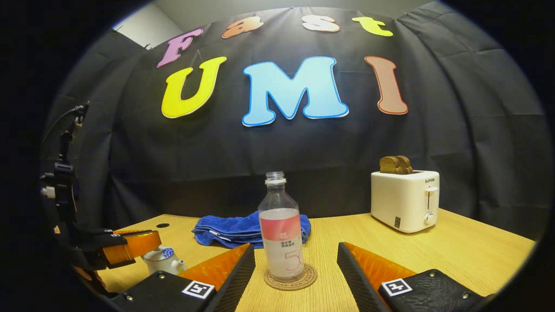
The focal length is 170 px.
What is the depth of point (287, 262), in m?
0.23
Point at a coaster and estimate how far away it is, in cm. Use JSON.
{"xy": [307, 279], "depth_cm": 24.2}
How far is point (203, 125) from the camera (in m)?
0.58
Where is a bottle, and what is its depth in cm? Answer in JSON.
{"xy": [278, 209], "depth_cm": 22.4}
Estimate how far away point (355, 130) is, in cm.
56.1
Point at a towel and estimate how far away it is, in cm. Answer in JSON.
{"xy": [235, 231], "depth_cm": 39.8}
